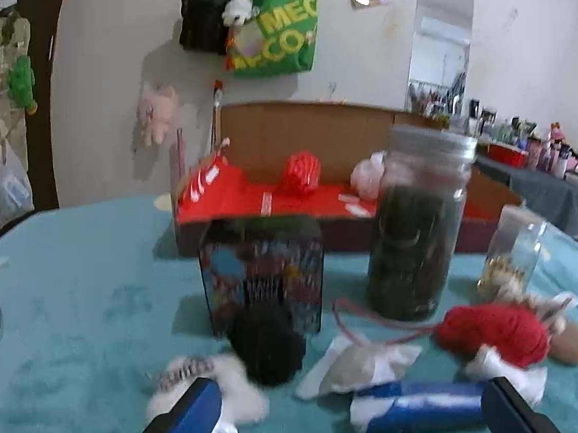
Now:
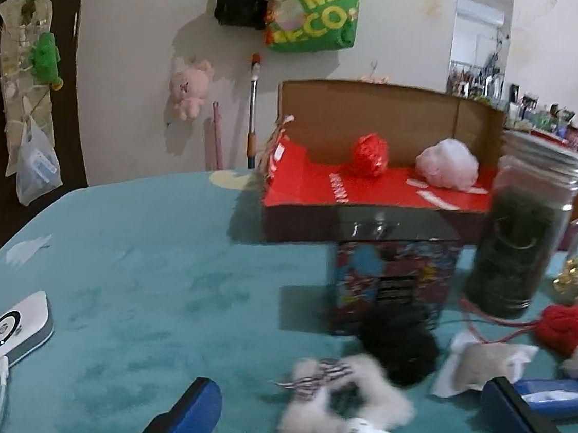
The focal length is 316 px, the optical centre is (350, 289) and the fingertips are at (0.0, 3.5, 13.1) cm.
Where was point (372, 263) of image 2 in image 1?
[232, 264]
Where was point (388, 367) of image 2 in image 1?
[249, 366]
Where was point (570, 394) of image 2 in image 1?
[458, 398]
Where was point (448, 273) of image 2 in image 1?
[312, 272]
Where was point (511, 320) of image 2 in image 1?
[413, 323]
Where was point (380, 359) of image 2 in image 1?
[243, 358]
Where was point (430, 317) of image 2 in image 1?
[301, 318]
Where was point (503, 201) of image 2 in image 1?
[387, 197]
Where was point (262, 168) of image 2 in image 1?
[179, 188]
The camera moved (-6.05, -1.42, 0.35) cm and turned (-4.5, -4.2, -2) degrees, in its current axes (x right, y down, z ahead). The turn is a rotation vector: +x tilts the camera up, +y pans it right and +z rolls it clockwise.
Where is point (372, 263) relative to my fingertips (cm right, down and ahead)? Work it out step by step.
Same point in image 1: (232, 264)
Lens distortion: small
With the camera's turn undone = (232, 264) rotated by (4.5, 4.2, 2) degrees = (258, 236)
Shift in x = 258 - 372 = -114 px
Pixels from centre = 258 - 350 = -92 px
Depth = (focal length * move right - pixels from centre * move ahead) / shift = (316 * (-6.05) - (-92) * 0.35) / (-114) = (-1911.8 - (-32.2)) / (-114) = -1879.6 / (-114) = 16.5 cm
Right of the camera = (x - centre x) * depth / focal length = (372 - 350) * 16.5 / 316 = 1.1 cm
Down from the camera = (y - centre y) * depth / focal length = (263 - 289) * 16.5 / 316 = -1.4 cm
From the fingertips = (right, down, depth) - fingertips = (1.1, -1.4, 16.5) - (0.0, 3.5, 13.1) = (1.1, -4.9, 3.4) cm
Between the fingers? no
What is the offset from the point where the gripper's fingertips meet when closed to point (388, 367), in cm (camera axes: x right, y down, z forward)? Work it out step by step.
Same point in image 1: (249, 366)
Lens distortion: small
With the camera's turn undone = (249, 366) rotated by (4.5, 4.2, 2) degrees = (273, 336)
Shift in x = 273 - 388 = -115 px
Pixels from centre = 273 - 350 = -77 px
Depth = (focal length * move right - pixels from centre * move ahead) / shift = (316 * (-6.05) - (-77) * 0.35) / (-115) = (-1911.8 - (-26.95)) / (-115) = -1884.85 / (-115) = 16.4 cm
Right of the camera ~ 2.1 cm
Down from the camera ~ 4.2 cm
From the fingertips = (right, down, depth) - fingertips = (2.1, 4.2, 16.4) - (0.0, 3.5, 13.1) = (2.1, 0.7, 3.3) cm
Between the fingers? no
